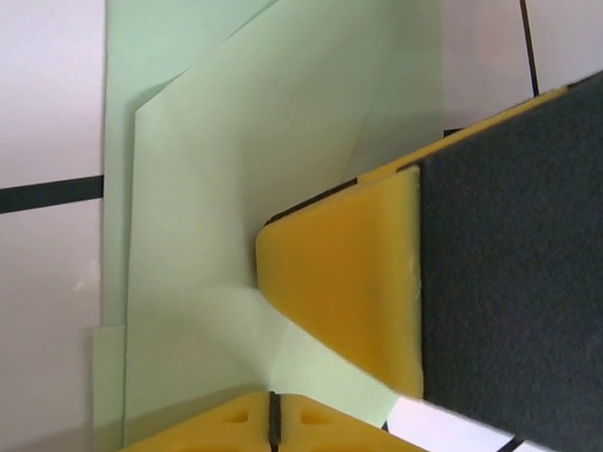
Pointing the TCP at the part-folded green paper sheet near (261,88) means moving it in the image up.
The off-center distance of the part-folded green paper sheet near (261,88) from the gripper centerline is 0.3 cm left.
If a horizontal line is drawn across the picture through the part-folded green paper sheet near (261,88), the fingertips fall below it.
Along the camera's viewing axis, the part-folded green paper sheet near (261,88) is 9.9 cm out.
